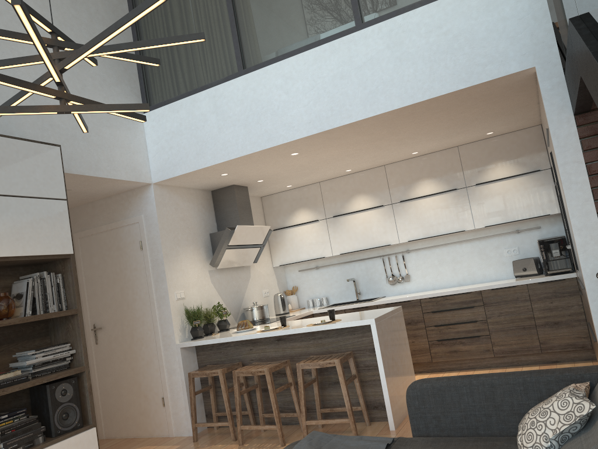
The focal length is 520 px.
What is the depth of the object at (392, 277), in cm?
636.2
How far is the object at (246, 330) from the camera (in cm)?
497.4
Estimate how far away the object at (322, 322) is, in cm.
435.1
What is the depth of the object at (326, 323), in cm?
439.1
